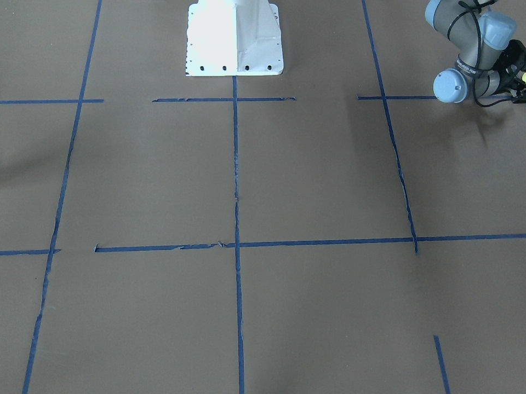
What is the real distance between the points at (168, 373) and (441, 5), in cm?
99.0
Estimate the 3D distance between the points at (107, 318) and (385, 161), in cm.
72.2
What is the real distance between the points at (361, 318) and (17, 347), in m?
0.678
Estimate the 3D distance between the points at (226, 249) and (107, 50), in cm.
66.1
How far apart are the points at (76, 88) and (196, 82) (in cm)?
31.1
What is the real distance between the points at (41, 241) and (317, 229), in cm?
59.9
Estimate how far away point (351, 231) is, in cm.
85.9
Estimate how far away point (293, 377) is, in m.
0.729
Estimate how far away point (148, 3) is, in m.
1.124
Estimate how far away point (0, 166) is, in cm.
88.8
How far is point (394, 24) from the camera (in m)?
1.135
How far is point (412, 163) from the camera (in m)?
0.940
